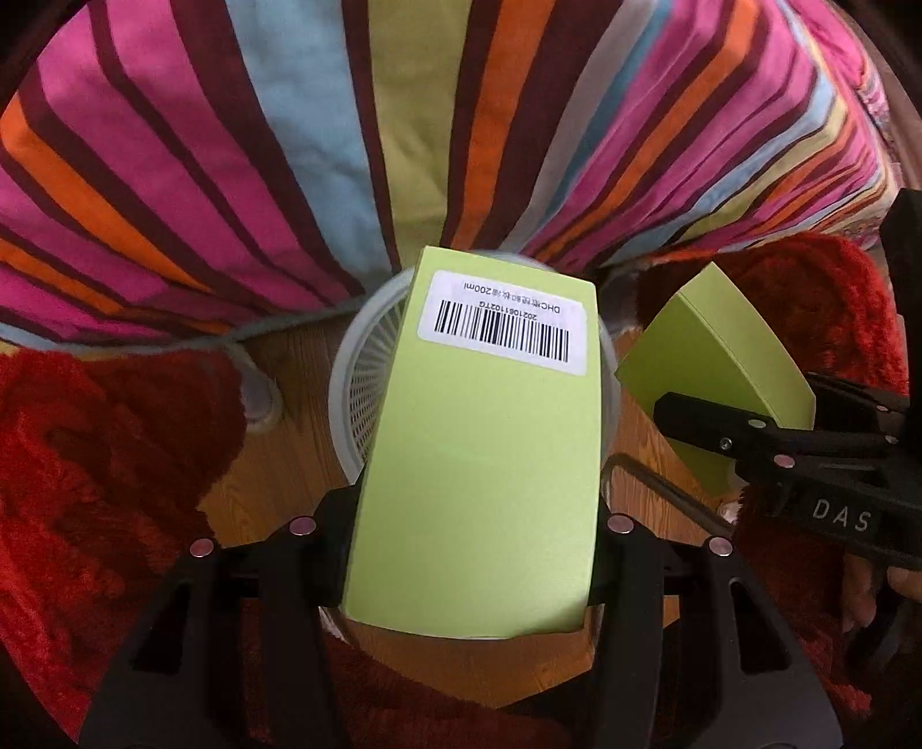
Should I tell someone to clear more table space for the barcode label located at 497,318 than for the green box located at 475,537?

no

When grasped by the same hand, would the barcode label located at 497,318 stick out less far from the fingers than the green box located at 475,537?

yes

